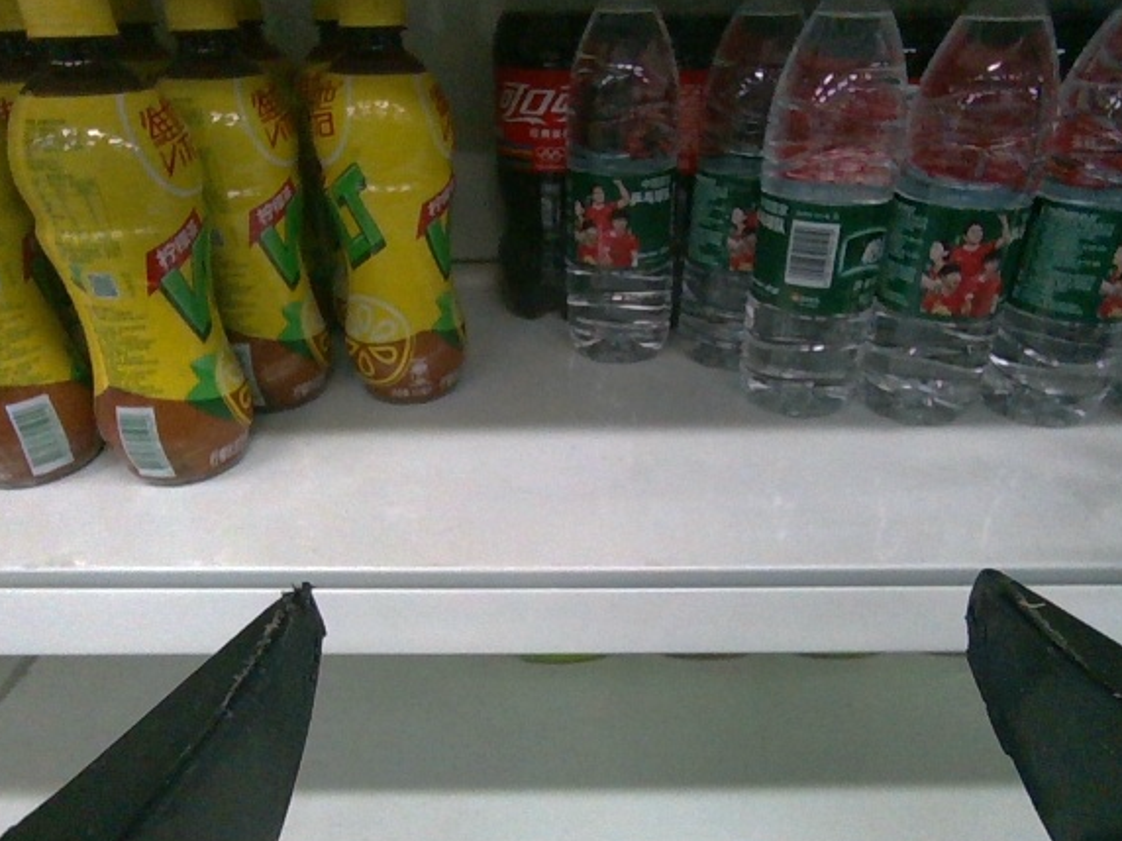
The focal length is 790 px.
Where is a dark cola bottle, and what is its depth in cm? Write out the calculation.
Position in the image: (530, 175)
Edges: (512, 311), (543, 11)
Size in pixels = √((543 − 512)² + (311 − 11)²) = 302 px
True size ≈ 18.8 cm
Depth = focal length × true size ÷ size in pixels = 790 × 18.8 ÷ 302 = 49.2 cm
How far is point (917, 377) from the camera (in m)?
0.406
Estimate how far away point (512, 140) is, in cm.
48.7
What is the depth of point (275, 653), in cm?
8.4
